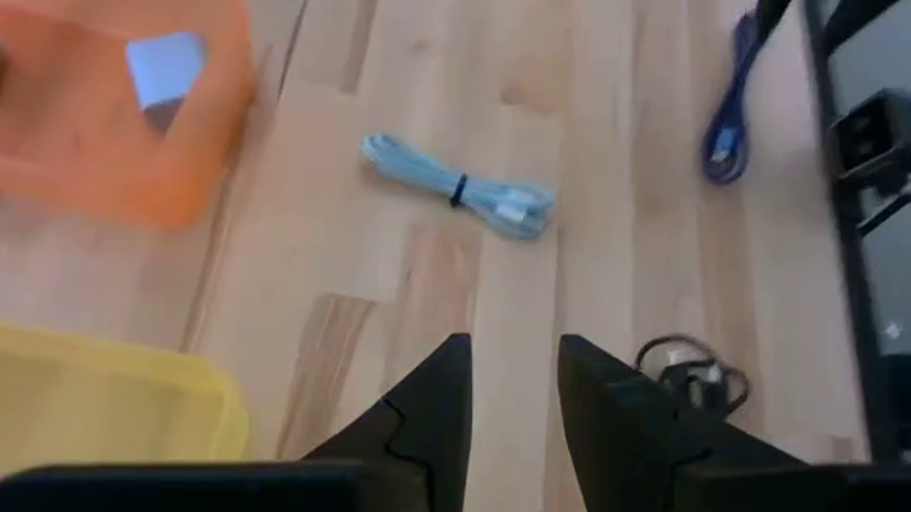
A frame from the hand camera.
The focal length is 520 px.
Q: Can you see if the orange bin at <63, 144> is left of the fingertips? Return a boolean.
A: true
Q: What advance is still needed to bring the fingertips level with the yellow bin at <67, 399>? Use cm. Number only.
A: 10.8
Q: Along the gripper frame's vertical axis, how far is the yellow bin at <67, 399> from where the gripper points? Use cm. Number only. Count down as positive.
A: 8.6
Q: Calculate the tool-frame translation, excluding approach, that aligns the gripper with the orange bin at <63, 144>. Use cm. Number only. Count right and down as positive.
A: [-23.4, -2.3]
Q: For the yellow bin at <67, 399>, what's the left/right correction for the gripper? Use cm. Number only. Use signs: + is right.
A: -20.1
